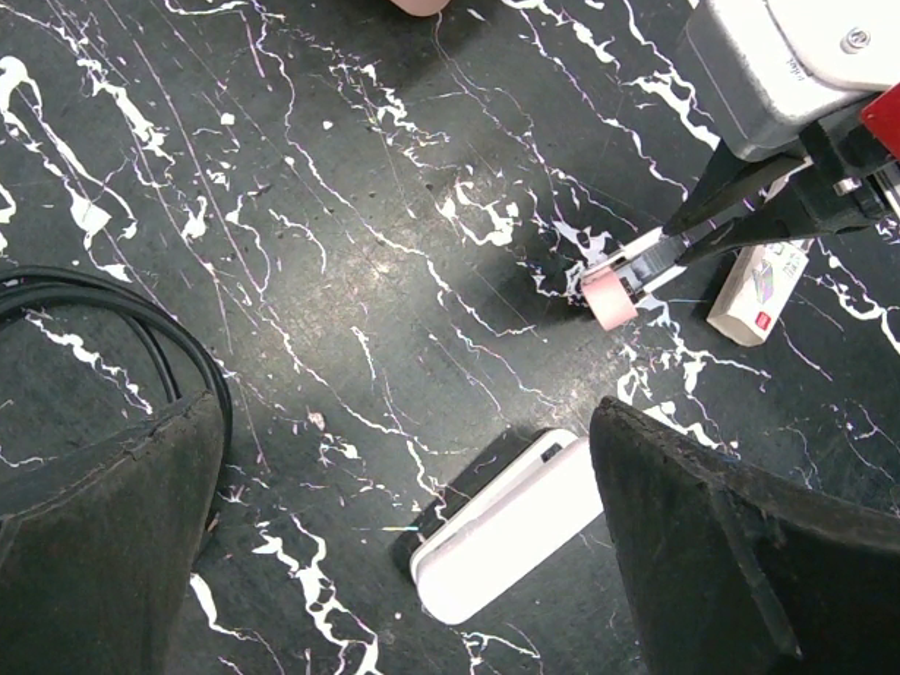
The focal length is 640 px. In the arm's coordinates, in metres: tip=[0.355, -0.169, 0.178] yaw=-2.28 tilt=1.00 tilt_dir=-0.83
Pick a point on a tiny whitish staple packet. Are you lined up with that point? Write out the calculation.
Tiny whitish staple packet: pixel (764, 278)
Going straight down, the gripper lands at: (348, 402)
Offset right in the image ≈ 0.214 m
Offset up in the image ≈ 0.062 m
Image right, in the arm's axes = (cos(yaw), sin(yaw)) = (cos(-2.28), sin(-2.28)) = (-0.651, -0.759)
Image up, in the arm's axes = (-sin(yaw), cos(yaw)) = (0.759, -0.651)
Move = offset right × image right + offset up × image up = 0.214 × (-0.651, -0.759) + 0.062 × (0.759, -0.651) = (-0.092, -0.203) m
Target = tip + move = (0.355, -0.169) + (-0.092, -0.203) = (0.263, -0.372) m
Distance to move = √((-0.092)² + (-0.203)²) = 0.223 m
Lined up (within 0.02 m)? 0.223 ≥ 0.02, so no
